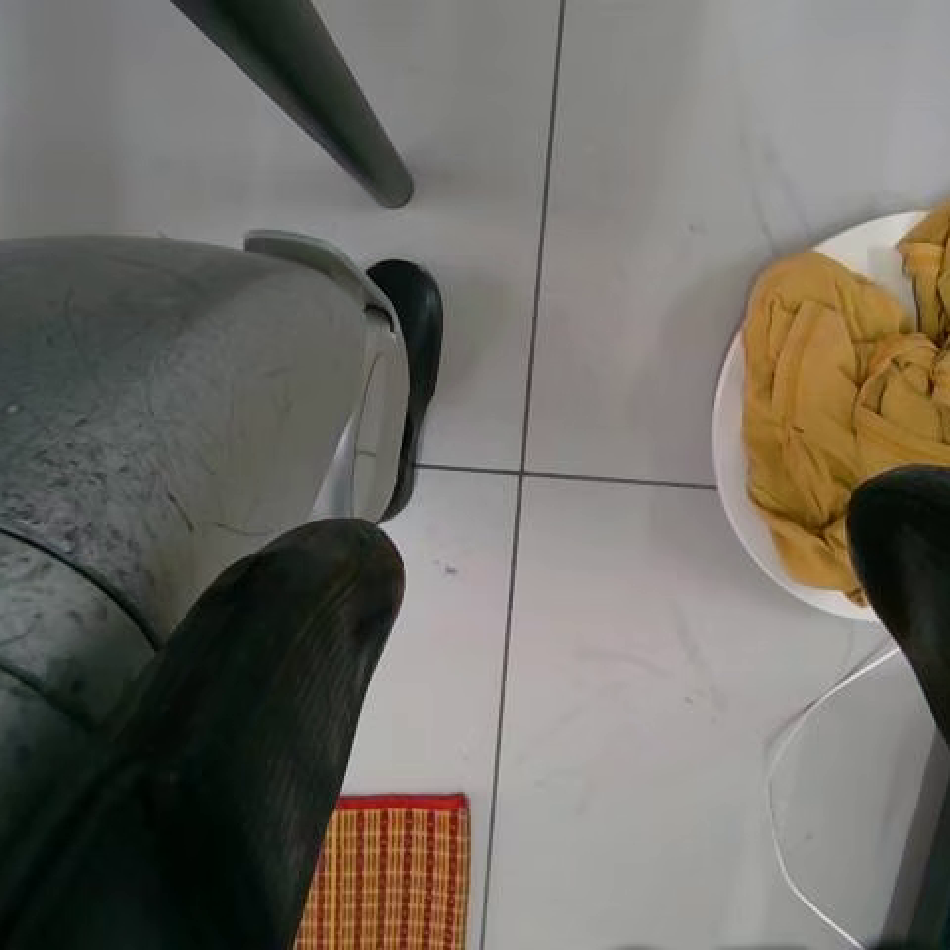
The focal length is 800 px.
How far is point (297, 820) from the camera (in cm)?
7.0
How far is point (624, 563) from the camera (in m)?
0.65
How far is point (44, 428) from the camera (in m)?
0.09
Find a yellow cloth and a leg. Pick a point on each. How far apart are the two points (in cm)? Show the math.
Yellow cloth: pixel (855, 396), depth ~ 51.5 cm
Leg: pixel (280, 44), depth ~ 24.0 cm
Offset in the image plane ~ 29.2 cm
Depth offset = 51.5 - 24.0 = 27.5 cm
Total distance = sqrt(offset in the image plane**2 + depth offset**2) = sqrt(29.2**2 + 27.5**2) = 40.1 cm
